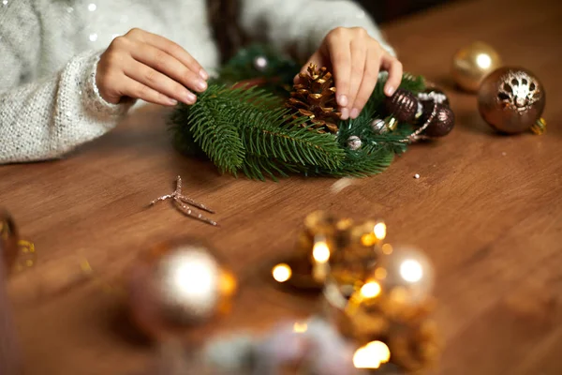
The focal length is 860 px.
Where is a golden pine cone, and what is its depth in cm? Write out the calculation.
Pixel: (316, 99)
Opposite edges: (308, 67), (324, 131)
Size in the image = sqrt((324 - 308)^2 + (131 - 67)^2) = 66 px
True size ≈ 6.0 cm
Depth = focal length * true size / size in the image = 860 * 6.0 / 66 = 78.2 cm
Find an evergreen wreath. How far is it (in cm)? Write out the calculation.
Pixel: (293, 130)
Opposite edges: (171, 115), (422, 128)
Size in the image = sqrt((422 - 171)^2 + (128 - 115)^2) = 251 px
True size ≈ 22.9 cm
Depth = focal length * true size / size in the image = 860 * 22.9 / 251 = 78.5 cm
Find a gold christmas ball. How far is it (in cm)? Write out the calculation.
Pixel: (178, 289)
Opposite edges: (129, 307), (228, 271)
Size in the image = sqrt((228 - 129)^2 + (307 - 271)^2) = 105 px
True size ≈ 7.2 cm
Depth = focal length * true size / size in the image = 860 * 7.2 / 105 = 59.0 cm
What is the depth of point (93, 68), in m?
0.81
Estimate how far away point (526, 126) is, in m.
0.85
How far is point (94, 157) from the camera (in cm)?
84.5
